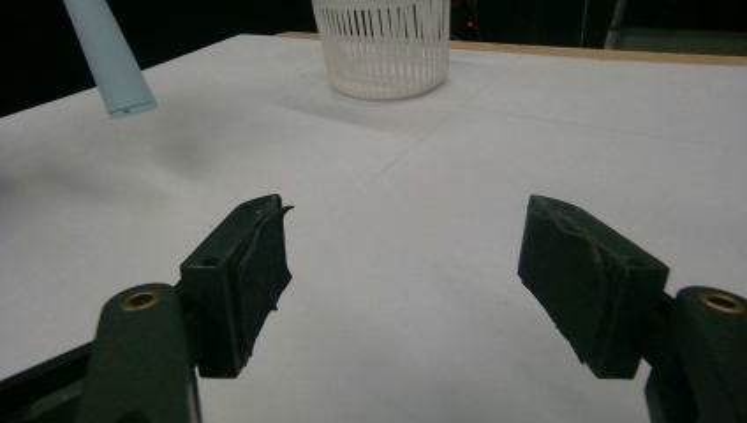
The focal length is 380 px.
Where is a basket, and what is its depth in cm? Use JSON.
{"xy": [383, 48], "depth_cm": 32.5}
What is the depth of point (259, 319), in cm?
8.4
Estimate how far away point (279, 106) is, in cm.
38.7
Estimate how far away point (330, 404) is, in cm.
14.4
